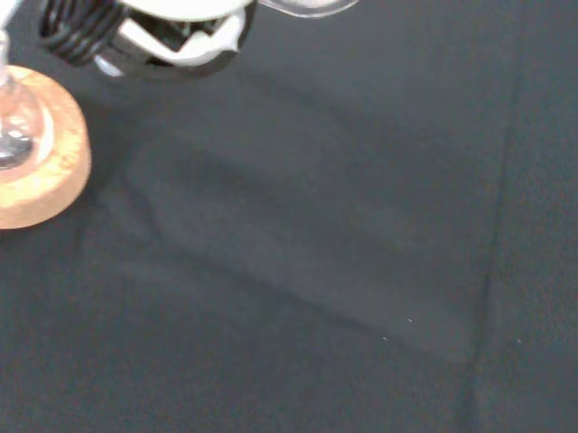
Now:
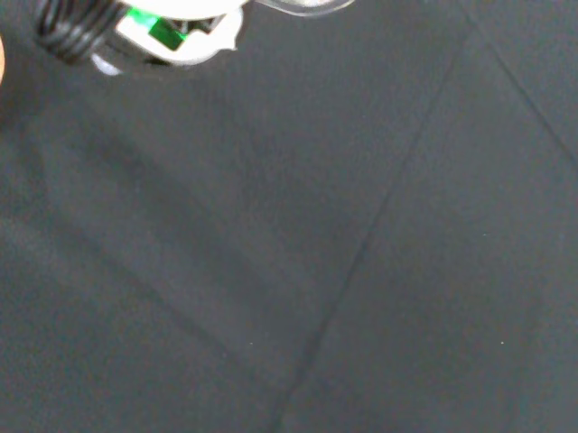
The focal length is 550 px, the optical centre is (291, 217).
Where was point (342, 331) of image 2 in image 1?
[514, 279]
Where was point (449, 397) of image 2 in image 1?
out of view
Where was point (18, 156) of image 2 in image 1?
[126, 203]
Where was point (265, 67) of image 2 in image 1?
[328, 42]
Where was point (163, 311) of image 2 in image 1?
[308, 308]
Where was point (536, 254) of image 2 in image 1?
out of view
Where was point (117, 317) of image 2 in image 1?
[264, 325]
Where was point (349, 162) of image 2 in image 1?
[454, 102]
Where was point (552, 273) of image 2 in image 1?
out of view
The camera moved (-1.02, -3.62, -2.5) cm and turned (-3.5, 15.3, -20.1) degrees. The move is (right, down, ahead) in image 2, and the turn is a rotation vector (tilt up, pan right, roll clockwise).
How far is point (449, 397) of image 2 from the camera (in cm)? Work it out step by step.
Match in image 1: out of view, so can't triangulate
Estimated depth ~ 44.6 cm
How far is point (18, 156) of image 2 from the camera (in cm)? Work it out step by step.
Match in image 1: (126, 203)
Lens distortion: small
With the camera's turn undone = (126, 203) rotated by (3.5, -15.3, 20.1) degrees = (-27, 75)
Parallax in y = 75 - 156 = -81 px
Pixels from centre = 75 - 217 = -142 px
Depth = (focal length * move down - pixels from centre * move ahead) / parallax = (550 * (-3.62) - (-142) * (-2.5)) / (-81) = (-1991 - 355) / (-81) = -2346 / (-81) = 29.0 cm
